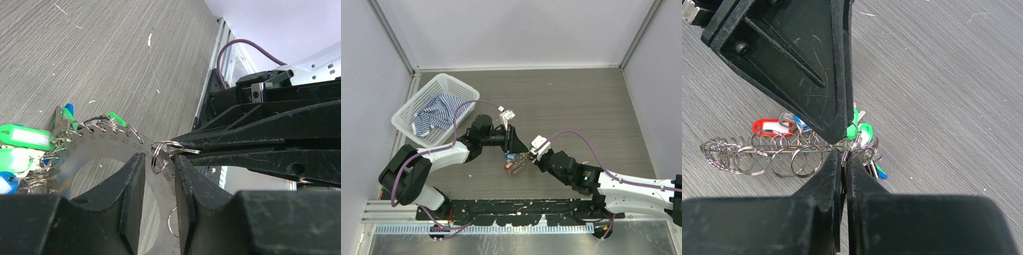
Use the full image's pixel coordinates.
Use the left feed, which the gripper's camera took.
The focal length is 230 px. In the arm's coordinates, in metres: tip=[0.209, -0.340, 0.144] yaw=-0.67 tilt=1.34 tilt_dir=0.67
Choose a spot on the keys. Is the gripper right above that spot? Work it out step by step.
Keys: at (0, 159)
Where the gripper would land: (69, 178)
Offset right in the picture ≈ -0.065 m
Offset up in the picture ≈ 0.006 m
Picture right, in the arm's axes = (cos(yaw), sin(yaw)) = (cos(-0.67), sin(-0.67)) = (0.784, -0.621)
Picture up, in the arm's axes = (-sin(yaw), cos(yaw)) = (0.621, 0.784)
Move = offset right × picture right + offset up × picture up = -0.065 × (0.784, -0.621) + 0.006 × (0.621, 0.784) = (-0.047, 0.045) m
New position = tip + move = (0.209, -0.340) + (-0.047, 0.045) = (0.162, -0.295) m
Distance to move = √((-0.047)² + 0.045²) = 0.065 m
Lined up (within 0.02 m)? 0.065 ≥ 0.02, so no
